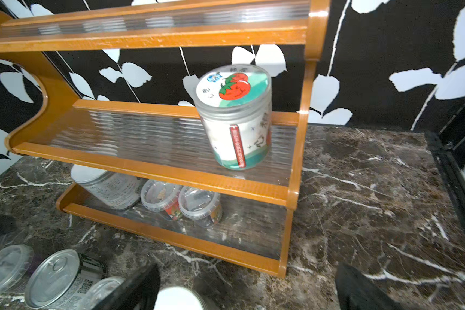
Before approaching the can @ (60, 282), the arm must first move 27.7 cm to the left and 17.7 cm down.
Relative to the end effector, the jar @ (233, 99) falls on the left.
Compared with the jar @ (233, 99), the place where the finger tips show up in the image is lower.
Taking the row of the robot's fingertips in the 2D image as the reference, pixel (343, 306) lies below it.
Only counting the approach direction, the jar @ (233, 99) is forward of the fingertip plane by 12.2 cm.
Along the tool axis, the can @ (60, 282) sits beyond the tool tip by 10.9 cm.
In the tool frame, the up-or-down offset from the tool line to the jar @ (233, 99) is 6.4 cm up.
